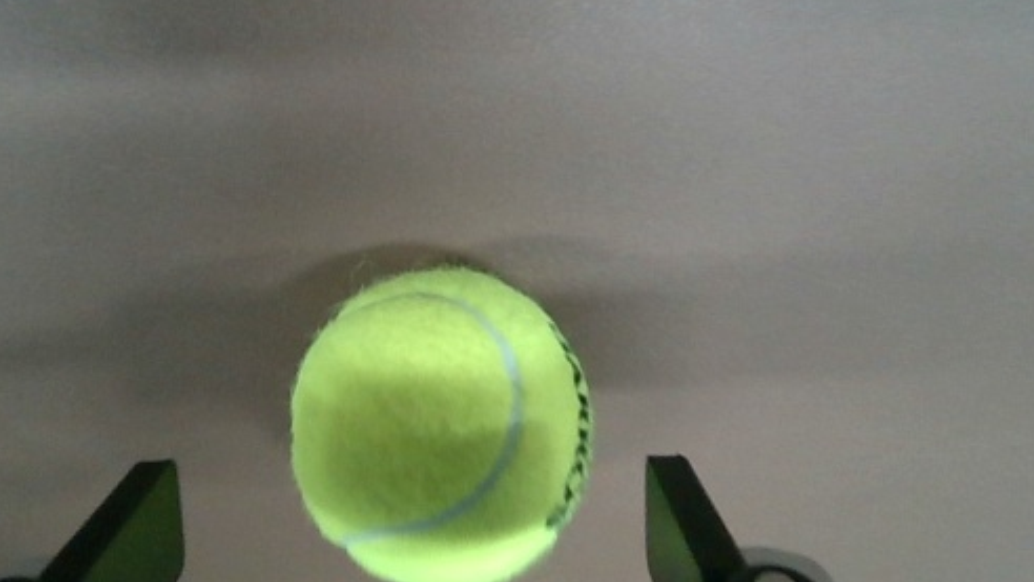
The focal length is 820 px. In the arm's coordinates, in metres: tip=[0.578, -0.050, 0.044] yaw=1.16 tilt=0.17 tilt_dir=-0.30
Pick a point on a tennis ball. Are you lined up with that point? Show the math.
Tennis ball: pixel (442, 414)
Going straight down, the gripper lands at: (413, 477)
Gap right in the image ≈ 0.006 m
Gap up in the image ≈ 0.019 m
Image right, in the arm's axes = (cos(yaw), sin(yaw)) = (cos(1.16), sin(1.16)) = (0.399, 0.917)
Image up, in the arm's axes = (-sin(yaw), cos(yaw)) = (-0.917, 0.399)
Move = gap right · image right + gap up · image up = 0.006 · (0.399, 0.917) + 0.019 · (-0.917, 0.399) = (-0.015, 0.013) m
Goal = tip + move = (0.578, -0.050) + (-0.015, 0.013) = (0.563, -0.037) m
Length of the move = √((-0.015)² + 0.013²) = 0.01985 m
Lined up (within 0.02 m)? 0.01985 < 0.02, so yes
